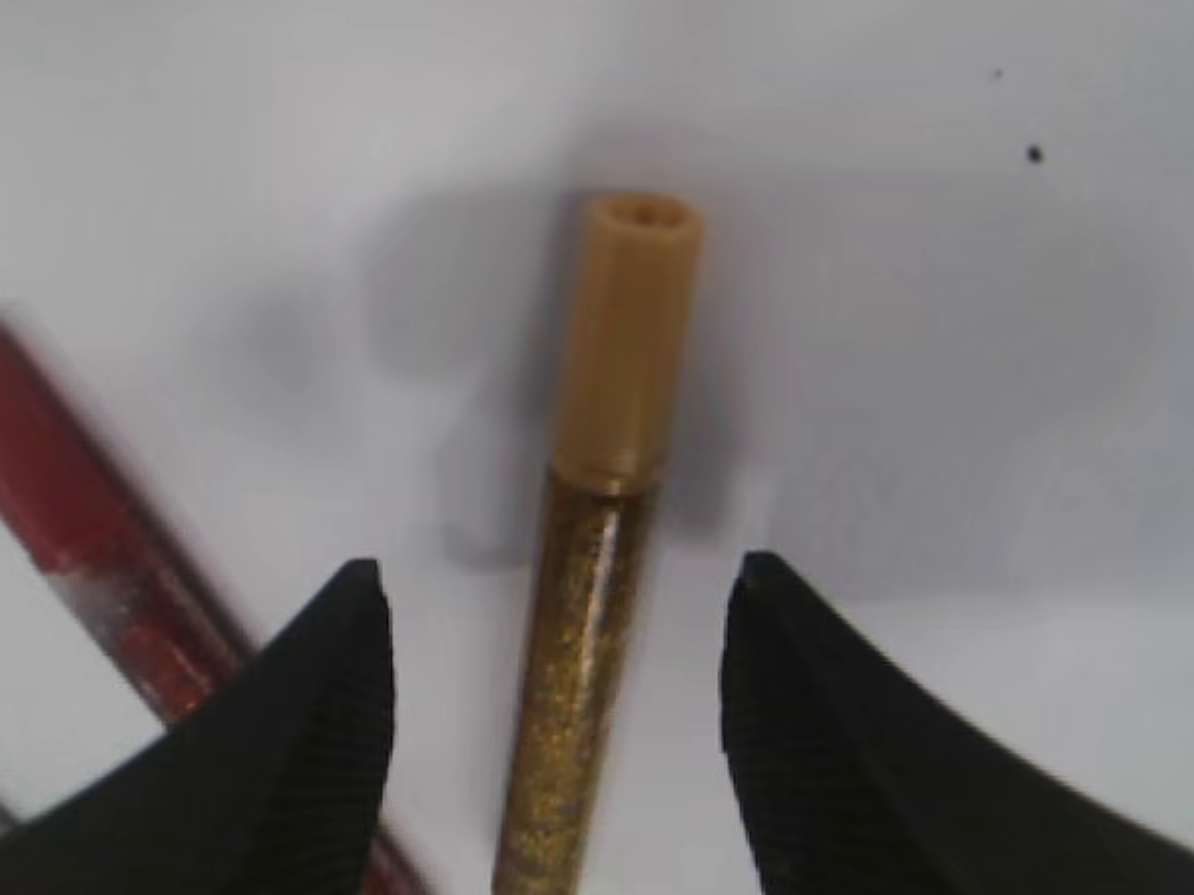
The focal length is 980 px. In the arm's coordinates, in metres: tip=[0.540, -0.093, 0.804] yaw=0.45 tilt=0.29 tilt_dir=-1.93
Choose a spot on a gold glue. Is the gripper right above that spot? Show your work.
Gold glue: pixel (606, 539)
Spot straight below the gripper: (553, 578)
Gap right in the picture ≈ 0.007 m
Gap up in the picture ≈ 0.008 m
Picture right, in the arm's axes = (cos(yaw), sin(yaw)) = (cos(0.45), sin(0.45)) = (0.900, 0.435)
Picture up, in the arm's axes = (-sin(yaw), cos(yaw)) = (-0.435, 0.900)
Move = gap right × picture right + gap up × picture up = 0.007 × (0.900, 0.435) + 0.008 × (-0.435, 0.900) = (0.003, 0.010) m
New position = tip + move = (0.540, -0.093) + (0.003, 0.010) = (0.543, -0.083) m
Length of the move = √(0.003² + 0.010²) = 0.010 m
Lined up (within 0.02 m)? 0.010 < 0.02, so yes
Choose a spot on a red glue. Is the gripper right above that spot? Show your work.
Red glue: pixel (78, 517)
Spot straight below the gripper: (553, 578)
Gap right in the picture ≈ -0.064 m
Gap up in the picture ≈ -0.001 m
Picture right, in the arm's axes = (cos(yaw), sin(yaw)) = (cos(0.45), sin(0.45)) = (0.900, 0.435)
Picture up, in the arm's axes = (-sin(yaw), cos(yaw)) = (-0.435, 0.900)
Move = gap right × picture right + gap up × picture up = -0.064 × (0.900, 0.435) + (-0.001) × (-0.435, 0.900) = (-0.057, -0.029) m
New position = tip + move = (0.540, -0.093) + (-0.057, -0.029) = (0.483, -0.122) m
Length of the move = √((-0.057)² + (-0.029)²) = 0.064 m
Lined up (within 0.02 m)? 0.064 ≥ 0.02, so no
